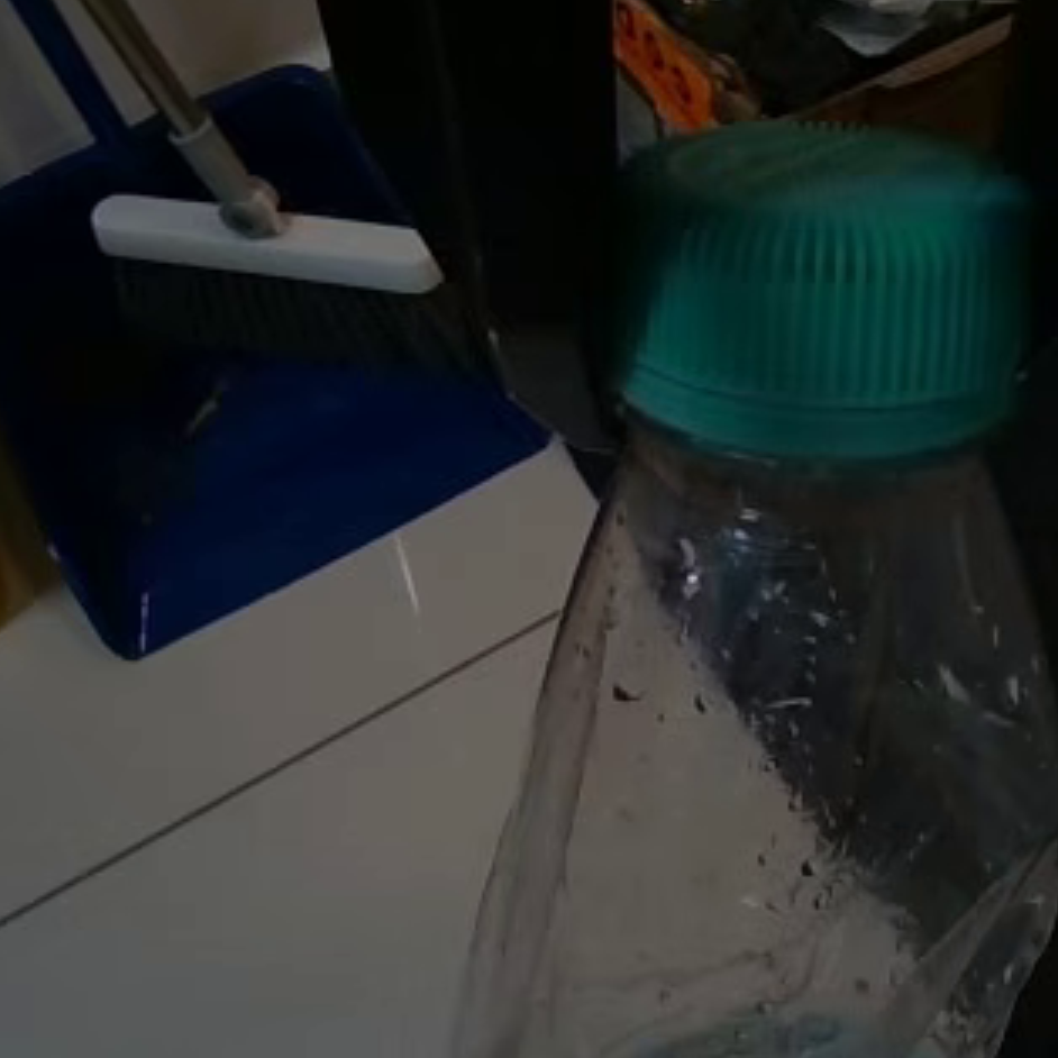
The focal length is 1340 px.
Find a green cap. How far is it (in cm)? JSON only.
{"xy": [827, 274], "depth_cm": 7.9}
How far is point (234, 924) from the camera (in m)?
0.640
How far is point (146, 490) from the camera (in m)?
0.775
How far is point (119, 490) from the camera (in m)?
0.775
